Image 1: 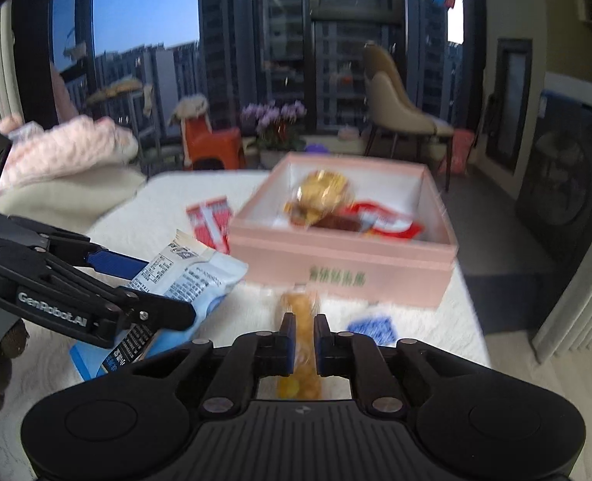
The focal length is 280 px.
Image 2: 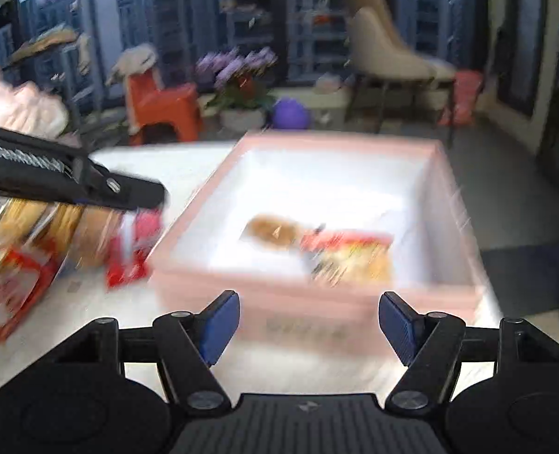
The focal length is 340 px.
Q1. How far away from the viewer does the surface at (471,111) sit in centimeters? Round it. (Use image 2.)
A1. 192

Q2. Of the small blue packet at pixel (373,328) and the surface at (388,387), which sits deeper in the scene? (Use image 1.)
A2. small blue packet at pixel (373,328)

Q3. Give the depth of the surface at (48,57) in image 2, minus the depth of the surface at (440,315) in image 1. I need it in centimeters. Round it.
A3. 141

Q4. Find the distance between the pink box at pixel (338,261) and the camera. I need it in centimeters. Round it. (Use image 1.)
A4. 24

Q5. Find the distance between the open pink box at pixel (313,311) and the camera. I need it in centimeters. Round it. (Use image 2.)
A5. 19

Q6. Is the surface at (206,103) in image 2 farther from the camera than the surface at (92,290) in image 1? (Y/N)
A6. Y

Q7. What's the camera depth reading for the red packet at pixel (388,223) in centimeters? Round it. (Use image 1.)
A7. 31

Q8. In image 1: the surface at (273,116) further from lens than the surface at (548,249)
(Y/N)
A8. Y

